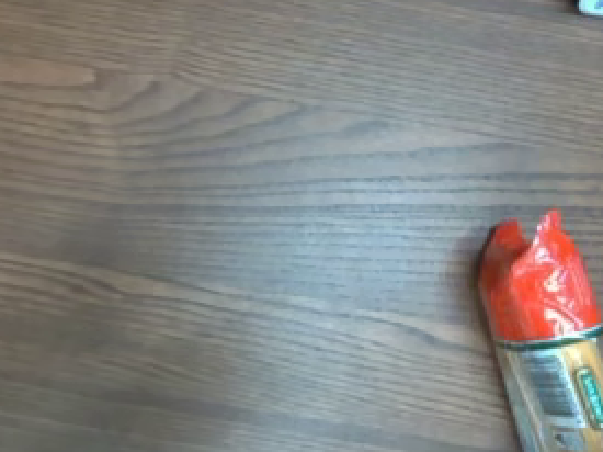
depth reading for the surface at (x=408, y=220): 18.1 inches
the surface at (x=255, y=16) camera depth: 18.1 inches
the surface at (x=27, y=244) depth estimate: 16.9 inches
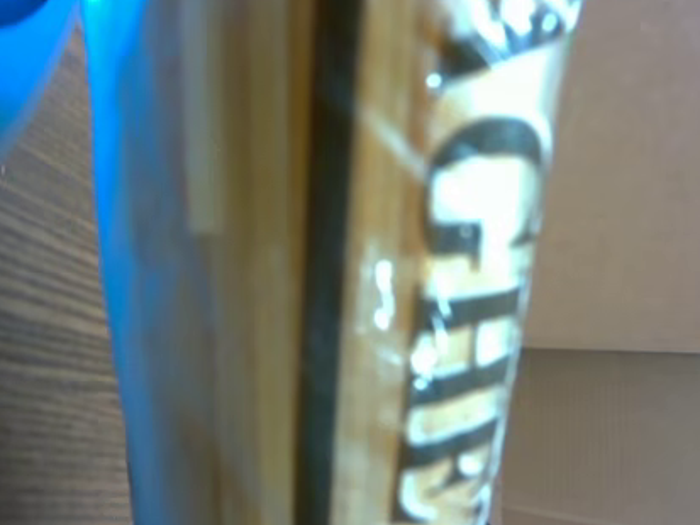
depth reading for the surface at (x=622, y=342): 26.8 inches
the surface at (x=624, y=46) camera depth: 11.2 inches
the surface at (x=644, y=303) depth estimate: 22.5 inches
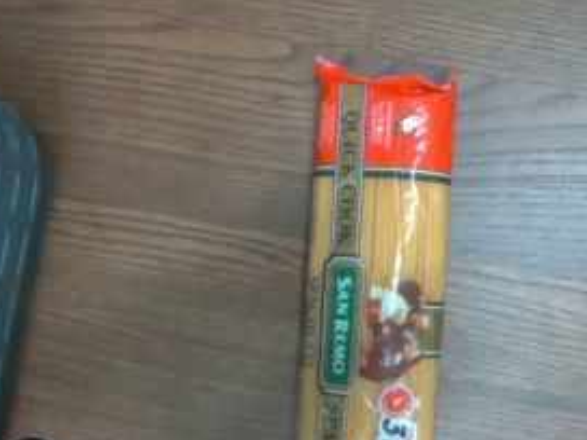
depth reading for the surface at (x=564, y=165): 16.7 inches
the surface at (x=499, y=52) camera depth: 17.1 inches
the surface at (x=413, y=98) depth estimate: 16.2 inches
